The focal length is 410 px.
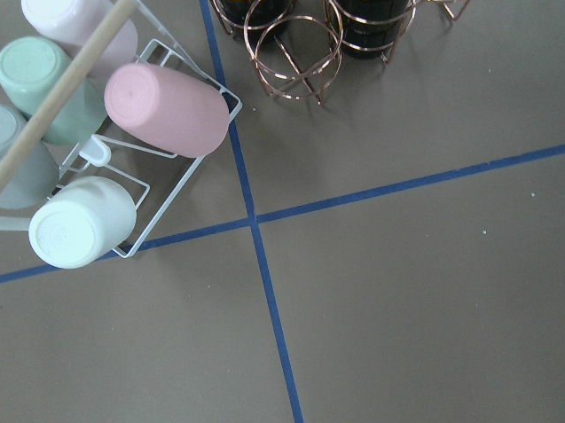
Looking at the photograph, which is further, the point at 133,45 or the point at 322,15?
the point at 322,15

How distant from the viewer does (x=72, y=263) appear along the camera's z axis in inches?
13.20

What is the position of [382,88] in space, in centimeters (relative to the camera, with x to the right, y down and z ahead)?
(11.2, -13.8, 46.4)

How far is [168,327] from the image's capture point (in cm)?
47.9

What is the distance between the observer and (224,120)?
408 mm

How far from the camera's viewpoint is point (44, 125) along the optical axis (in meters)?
0.316

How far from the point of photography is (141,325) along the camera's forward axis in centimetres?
48.2

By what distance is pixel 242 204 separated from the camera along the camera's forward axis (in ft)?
1.559

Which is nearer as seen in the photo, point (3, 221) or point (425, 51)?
point (3, 221)

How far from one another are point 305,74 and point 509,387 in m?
0.407

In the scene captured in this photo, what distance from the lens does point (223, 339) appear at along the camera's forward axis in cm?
47.2

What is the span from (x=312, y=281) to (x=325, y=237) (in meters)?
0.052

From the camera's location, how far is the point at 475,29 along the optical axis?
45.5cm

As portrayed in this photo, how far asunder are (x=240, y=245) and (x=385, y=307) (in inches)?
6.92

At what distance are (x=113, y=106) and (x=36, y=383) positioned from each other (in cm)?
37.0

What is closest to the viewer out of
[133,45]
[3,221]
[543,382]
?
[3,221]

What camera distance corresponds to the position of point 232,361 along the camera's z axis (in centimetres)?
47.0

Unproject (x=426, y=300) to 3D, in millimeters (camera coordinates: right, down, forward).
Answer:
(157, 97, 451)

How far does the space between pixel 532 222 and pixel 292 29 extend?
13.41 inches

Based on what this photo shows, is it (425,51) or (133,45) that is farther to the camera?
(425,51)

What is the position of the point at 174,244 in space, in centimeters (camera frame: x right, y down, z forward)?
(-12.6, 3.8, 48.1)

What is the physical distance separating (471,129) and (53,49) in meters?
0.415

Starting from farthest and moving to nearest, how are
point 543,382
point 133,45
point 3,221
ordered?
point 543,382 → point 133,45 → point 3,221
